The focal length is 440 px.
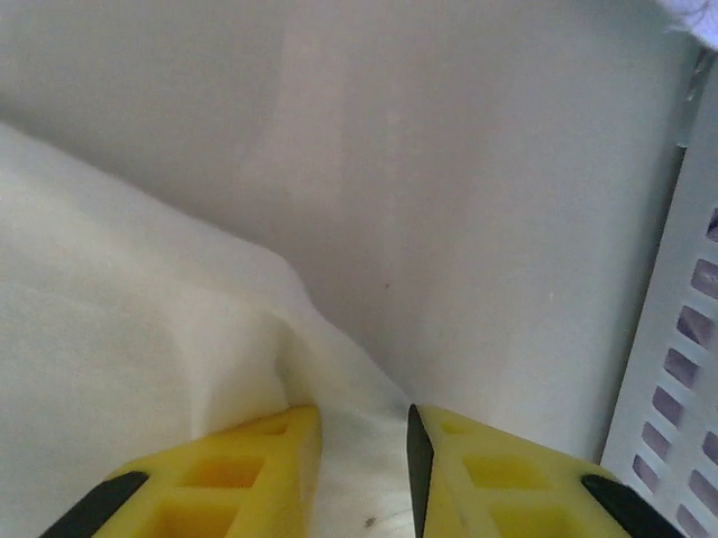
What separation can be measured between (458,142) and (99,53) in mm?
55

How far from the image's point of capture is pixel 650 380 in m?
0.105

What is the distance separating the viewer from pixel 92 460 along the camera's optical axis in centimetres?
7.6

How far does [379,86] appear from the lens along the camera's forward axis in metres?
0.069

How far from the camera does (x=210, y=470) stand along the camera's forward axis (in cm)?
7.0

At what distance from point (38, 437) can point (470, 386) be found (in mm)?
85

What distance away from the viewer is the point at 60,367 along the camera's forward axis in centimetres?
6.8

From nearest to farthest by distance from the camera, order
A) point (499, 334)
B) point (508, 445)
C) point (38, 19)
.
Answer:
point (38, 19) → point (508, 445) → point (499, 334)

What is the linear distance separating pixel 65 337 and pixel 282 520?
0.138 ft

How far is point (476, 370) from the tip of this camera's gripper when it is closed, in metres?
0.029

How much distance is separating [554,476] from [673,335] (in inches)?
2.20

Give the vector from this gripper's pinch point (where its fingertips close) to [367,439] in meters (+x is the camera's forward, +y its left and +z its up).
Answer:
(0.004, -0.001, -0.004)

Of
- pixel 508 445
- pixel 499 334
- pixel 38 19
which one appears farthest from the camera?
pixel 499 334

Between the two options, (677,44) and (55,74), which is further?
(677,44)

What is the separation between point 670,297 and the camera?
0.318 feet

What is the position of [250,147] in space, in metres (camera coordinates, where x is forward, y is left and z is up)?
(0.066, 0.016, 0.018)

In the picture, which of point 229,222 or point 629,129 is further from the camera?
point 629,129

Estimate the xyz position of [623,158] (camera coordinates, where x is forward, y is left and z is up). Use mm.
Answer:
(93, -56, 23)

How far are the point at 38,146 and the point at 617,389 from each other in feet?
0.476

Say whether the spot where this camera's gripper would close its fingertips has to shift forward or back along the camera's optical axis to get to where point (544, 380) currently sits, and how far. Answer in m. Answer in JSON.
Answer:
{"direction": "forward", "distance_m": 0.019}

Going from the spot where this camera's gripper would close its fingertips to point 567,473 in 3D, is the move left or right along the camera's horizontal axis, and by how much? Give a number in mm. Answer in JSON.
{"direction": "right", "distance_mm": 29}

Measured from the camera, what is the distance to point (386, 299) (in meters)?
0.085

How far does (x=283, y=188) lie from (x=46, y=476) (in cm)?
6.4

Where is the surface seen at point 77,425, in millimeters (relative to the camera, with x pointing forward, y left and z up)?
(72, 46, -26)

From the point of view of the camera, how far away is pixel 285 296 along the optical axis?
77 millimetres

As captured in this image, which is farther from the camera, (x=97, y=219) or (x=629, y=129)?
(x=629, y=129)

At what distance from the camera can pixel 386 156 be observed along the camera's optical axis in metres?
0.074
